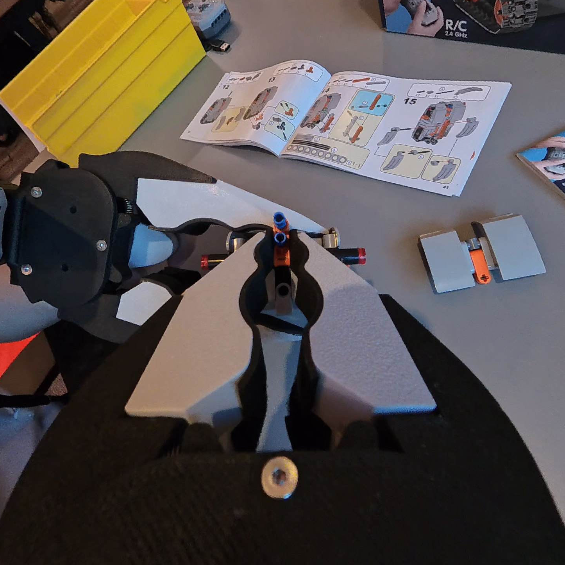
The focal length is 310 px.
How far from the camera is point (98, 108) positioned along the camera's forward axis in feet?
1.411

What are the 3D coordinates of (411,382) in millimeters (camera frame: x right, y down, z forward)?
(28, 22, 71)

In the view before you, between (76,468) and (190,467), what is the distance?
0.070 ft

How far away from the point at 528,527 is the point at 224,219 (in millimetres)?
145

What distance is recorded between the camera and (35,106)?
0.526 meters

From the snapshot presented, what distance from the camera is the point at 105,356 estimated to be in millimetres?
300

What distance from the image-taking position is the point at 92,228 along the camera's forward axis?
0.520ft

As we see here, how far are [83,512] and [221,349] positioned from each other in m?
0.037

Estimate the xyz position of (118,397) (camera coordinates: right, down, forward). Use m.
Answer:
(-0.035, 0.024, 0.069)

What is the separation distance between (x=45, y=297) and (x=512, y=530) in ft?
0.648

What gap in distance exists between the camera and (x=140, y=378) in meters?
0.072

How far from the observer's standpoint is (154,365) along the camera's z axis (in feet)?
0.247

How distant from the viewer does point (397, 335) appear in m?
0.082

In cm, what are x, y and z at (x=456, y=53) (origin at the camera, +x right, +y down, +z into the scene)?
(17.5, -23.1, 29.8)

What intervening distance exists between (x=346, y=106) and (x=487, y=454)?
33.9 cm

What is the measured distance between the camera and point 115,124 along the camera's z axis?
1.502 ft

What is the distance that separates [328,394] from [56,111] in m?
0.512

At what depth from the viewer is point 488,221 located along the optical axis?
8.36 inches
